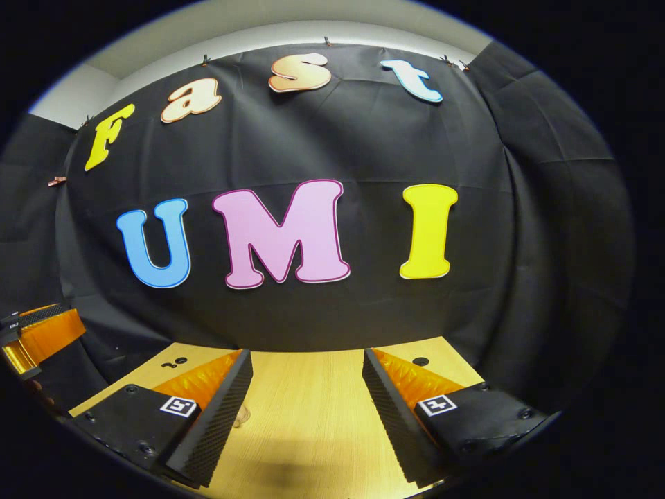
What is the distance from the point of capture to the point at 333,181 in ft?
1.84

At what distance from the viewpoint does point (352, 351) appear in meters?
0.69

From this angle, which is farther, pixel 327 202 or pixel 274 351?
pixel 274 351

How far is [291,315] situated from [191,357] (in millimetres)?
464

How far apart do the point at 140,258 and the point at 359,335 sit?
0.79m

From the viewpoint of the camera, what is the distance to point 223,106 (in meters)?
0.49

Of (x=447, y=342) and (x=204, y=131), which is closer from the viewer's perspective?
(x=204, y=131)

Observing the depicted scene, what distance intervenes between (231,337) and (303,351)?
0.26 metres

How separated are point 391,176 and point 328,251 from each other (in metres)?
0.29

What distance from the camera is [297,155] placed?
0.54m

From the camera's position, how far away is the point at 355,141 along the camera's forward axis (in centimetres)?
54.4

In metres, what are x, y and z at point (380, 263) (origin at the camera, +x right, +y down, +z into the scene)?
(0.134, 0.041, 0.605)

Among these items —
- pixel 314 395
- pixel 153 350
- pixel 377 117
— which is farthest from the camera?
pixel 153 350

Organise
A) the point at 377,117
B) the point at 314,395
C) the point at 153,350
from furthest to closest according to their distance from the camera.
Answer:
the point at 153,350 → the point at 377,117 → the point at 314,395

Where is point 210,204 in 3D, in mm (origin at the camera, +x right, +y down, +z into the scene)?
(-334, -145, 540)

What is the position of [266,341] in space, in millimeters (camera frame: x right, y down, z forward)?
(-217, 353, 672)

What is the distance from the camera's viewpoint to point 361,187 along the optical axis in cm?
56.6

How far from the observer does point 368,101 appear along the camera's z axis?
522 millimetres

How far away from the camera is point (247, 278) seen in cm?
58.4

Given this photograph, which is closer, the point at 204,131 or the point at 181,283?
the point at 204,131

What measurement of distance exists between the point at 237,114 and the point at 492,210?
86.1 cm

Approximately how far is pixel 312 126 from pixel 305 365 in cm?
81.7

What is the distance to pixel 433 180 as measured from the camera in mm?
567
